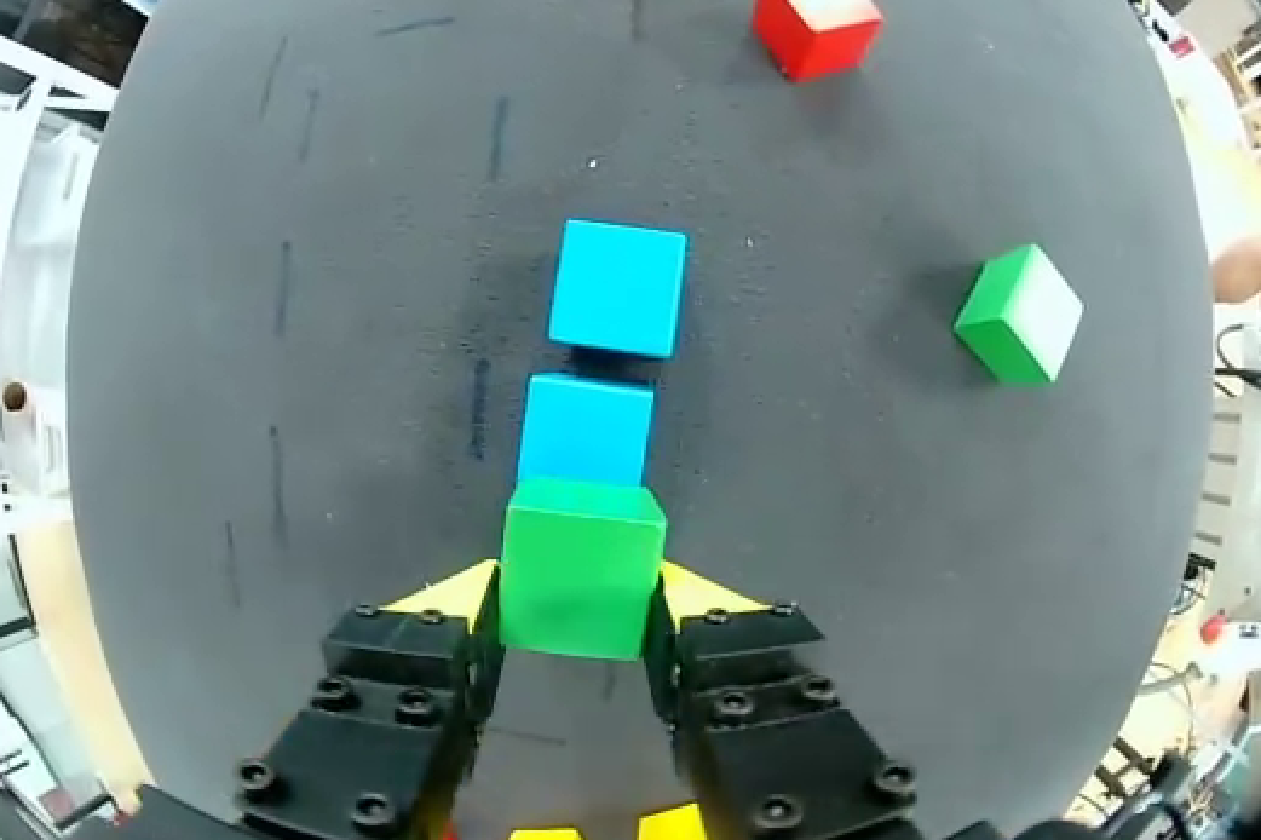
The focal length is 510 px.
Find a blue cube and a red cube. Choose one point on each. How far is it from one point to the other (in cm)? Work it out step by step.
Blue cube: pixel (623, 272), depth ≈ 11.9 cm
Red cube: pixel (816, 18), depth ≈ 10.9 cm
Gap in the image plane ≈ 9.9 cm
Depth gap = 11.9 - 10.9 = 1.0 cm
Straight-line distance = √(gap in the image plane² + depth gap²) = √(9.9² + 1.0²) = 10.0 cm
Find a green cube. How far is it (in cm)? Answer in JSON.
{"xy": [584, 543], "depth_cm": 9.1}
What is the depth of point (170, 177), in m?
0.183
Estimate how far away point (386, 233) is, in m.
0.161
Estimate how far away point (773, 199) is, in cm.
14.1
